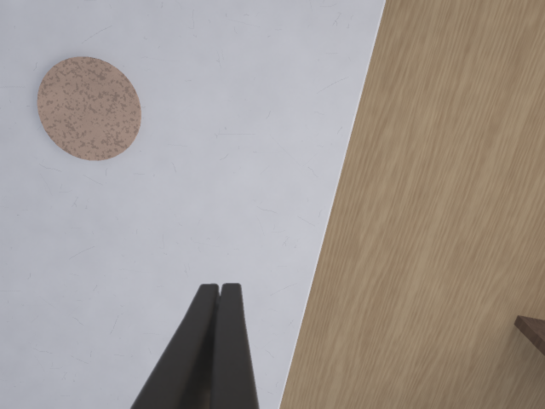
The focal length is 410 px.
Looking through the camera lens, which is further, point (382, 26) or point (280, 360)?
point (382, 26)

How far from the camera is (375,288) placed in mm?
1221

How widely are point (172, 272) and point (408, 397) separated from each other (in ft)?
3.976

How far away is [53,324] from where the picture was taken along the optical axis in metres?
0.435

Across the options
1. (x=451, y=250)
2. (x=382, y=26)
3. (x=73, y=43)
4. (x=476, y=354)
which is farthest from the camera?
(x=476, y=354)

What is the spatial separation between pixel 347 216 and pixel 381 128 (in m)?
0.255

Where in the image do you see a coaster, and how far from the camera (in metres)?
[88,108], 0.364 metres

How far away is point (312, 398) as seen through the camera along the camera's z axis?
1343 mm

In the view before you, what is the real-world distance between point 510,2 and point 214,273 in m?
1.016

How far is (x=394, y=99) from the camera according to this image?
3.464 ft

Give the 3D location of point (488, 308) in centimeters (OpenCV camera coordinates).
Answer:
(65.3, 31.5, 124.4)

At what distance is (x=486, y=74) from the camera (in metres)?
1.038

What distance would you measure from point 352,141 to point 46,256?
2.743 ft

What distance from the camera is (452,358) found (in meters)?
1.297

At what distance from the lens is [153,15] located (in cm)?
34.5

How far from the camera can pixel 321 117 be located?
371 mm

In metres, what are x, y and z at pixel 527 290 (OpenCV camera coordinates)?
(0.760, 0.258, 1.226)

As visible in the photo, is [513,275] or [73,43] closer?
[73,43]
